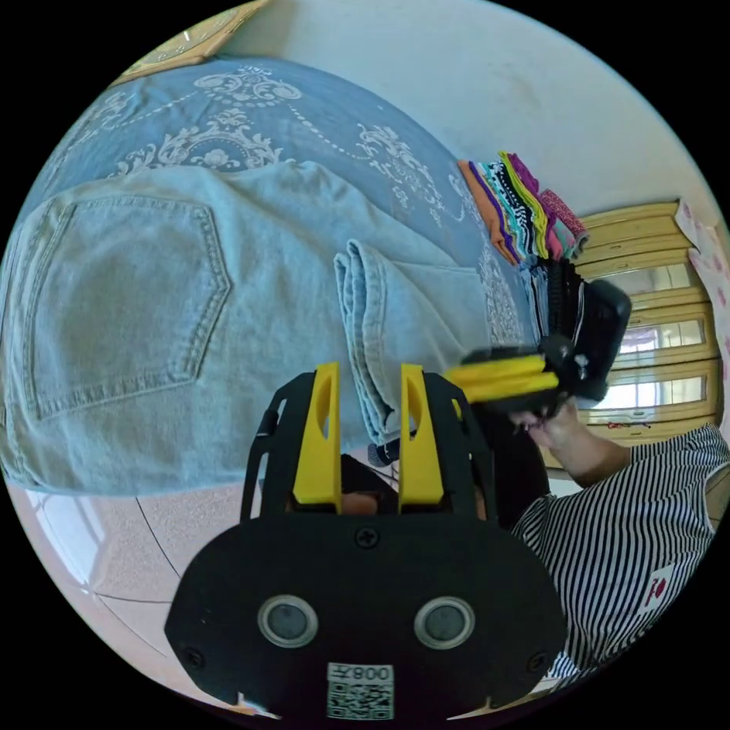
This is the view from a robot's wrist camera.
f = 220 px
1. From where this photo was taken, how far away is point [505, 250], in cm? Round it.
~125 cm.
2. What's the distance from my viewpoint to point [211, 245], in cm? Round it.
~26 cm.
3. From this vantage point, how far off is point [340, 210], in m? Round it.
~0.41 m.
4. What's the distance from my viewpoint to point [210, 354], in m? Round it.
~0.26 m.
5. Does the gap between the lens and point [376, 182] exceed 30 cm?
Yep.
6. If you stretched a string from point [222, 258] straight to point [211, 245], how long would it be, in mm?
~31 mm.
